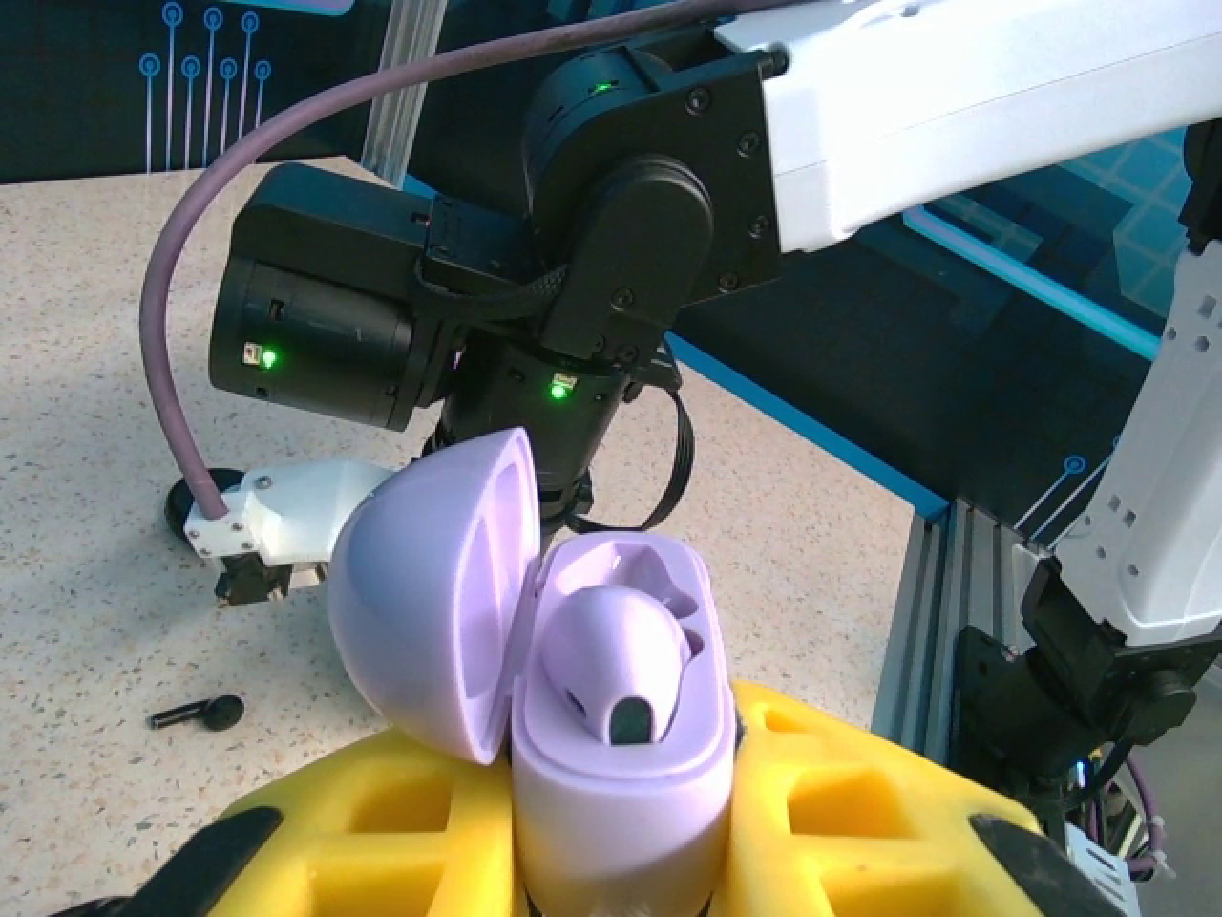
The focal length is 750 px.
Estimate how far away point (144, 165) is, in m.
0.625
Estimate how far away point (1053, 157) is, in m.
0.209
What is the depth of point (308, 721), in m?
0.319
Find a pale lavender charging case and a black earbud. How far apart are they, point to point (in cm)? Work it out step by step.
Pale lavender charging case: at (623, 784), depth ≈ 5.9 cm
Black earbud: at (197, 713), depth ≈ 30.0 cm
Gap across the image ≈ 18.7 cm
Depth gap = 30.0 - 5.9 = 24.1 cm
Distance = sqrt(gap across the image^2 + depth gap^2) = sqrt(18.7^2 + 24.1^2) = 30.5 cm
